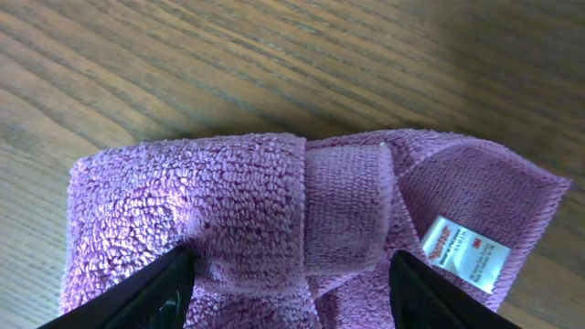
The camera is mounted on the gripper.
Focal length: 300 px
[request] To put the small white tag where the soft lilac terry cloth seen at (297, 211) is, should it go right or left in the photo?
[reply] left
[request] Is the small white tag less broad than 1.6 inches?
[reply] yes
